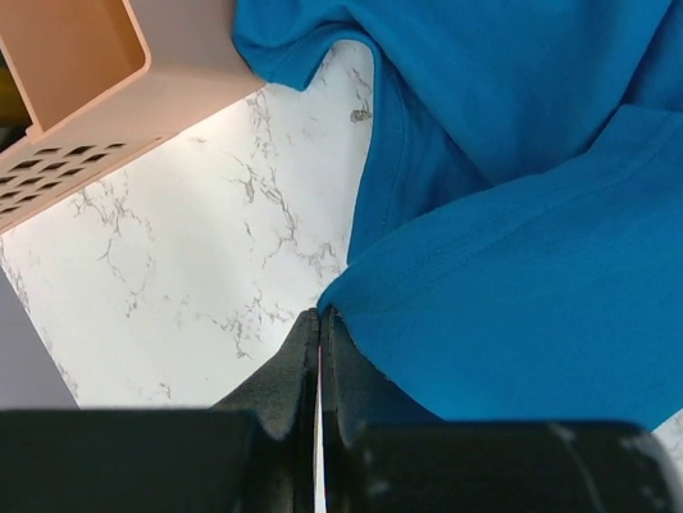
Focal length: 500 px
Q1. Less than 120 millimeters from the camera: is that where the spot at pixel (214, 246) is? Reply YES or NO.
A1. NO.

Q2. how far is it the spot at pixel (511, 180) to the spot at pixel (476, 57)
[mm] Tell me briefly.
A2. About 53 millimeters, straight-line.

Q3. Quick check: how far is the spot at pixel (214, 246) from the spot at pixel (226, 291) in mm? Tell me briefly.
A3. Approximately 27 millimeters.

